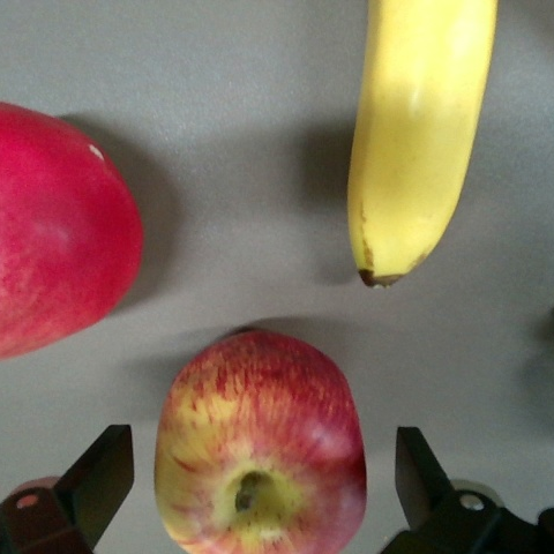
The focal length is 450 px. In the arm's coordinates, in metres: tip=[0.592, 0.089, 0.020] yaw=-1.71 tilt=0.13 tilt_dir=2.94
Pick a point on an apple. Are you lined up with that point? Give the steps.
Apple: pixel (261, 444)
Spot straight below the gripper: (264, 451)
Offset right in the image ≈ 0.002 m
Offset up in the image ≈ 0.027 m
Image right, in the arm's axes = (cos(yaw), sin(yaw)) = (cos(-1.71), sin(-1.71)) = (-0.139, -0.990)
Image up, in the arm's axes = (-sin(yaw), cos(yaw)) = (0.990, -0.139)
Move = offset right * image right + offset up * image up = 0.002 * (-0.139, -0.990) + 0.027 * (0.990, -0.139) = (0.026, -0.006) m
New position = tip + move = (0.592, 0.089) + (0.026, -0.006) = (0.618, 0.083) m
Length of the move = sqrt(0.026^2 + (-0.006)^2) = 0.027 m
Lined up (within 0.02 m)? 0.027 >= 0.02, so no
